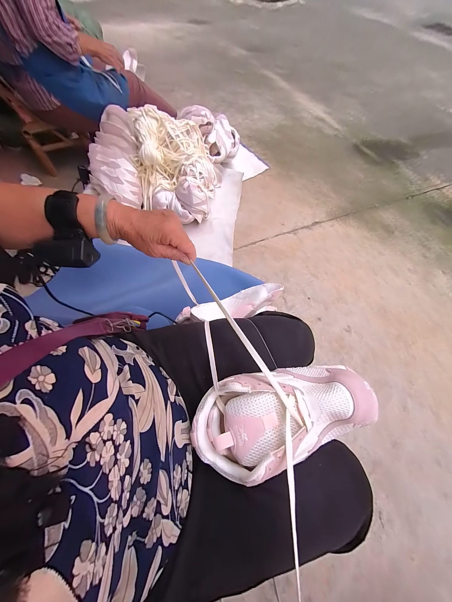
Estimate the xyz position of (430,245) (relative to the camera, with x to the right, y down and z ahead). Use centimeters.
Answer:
(98.3, -26.6, 103.3)

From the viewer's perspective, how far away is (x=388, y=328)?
2.698 feet

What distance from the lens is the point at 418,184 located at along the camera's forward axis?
1.26 meters

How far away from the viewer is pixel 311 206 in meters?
1.16

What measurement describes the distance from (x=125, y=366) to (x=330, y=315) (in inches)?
31.31

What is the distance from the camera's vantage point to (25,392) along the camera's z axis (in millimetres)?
162

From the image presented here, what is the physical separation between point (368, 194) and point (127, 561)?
1.58m

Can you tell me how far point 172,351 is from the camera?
13.47 inches

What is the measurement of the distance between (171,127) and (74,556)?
4.013ft

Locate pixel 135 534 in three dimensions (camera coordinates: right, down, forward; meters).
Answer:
(-0.089, 0.229, 0.211)

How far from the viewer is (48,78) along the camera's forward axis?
0.83 m

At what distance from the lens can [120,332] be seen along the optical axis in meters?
0.37

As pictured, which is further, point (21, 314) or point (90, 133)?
point (90, 133)

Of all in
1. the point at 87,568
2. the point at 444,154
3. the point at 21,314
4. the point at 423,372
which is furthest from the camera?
the point at 444,154

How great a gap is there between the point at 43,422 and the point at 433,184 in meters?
1.90

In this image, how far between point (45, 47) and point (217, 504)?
4.711ft

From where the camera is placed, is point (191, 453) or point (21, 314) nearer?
point (21, 314)

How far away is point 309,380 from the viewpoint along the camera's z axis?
1.004 feet

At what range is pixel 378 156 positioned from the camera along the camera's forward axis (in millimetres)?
1397

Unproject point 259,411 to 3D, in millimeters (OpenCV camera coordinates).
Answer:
(42, 139, 270)

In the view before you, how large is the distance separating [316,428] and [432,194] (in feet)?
5.25

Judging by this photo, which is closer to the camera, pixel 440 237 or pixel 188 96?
pixel 440 237

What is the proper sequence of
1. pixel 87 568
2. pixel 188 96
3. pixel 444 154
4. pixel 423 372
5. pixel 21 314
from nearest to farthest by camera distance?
1. pixel 87 568
2. pixel 21 314
3. pixel 423 372
4. pixel 444 154
5. pixel 188 96
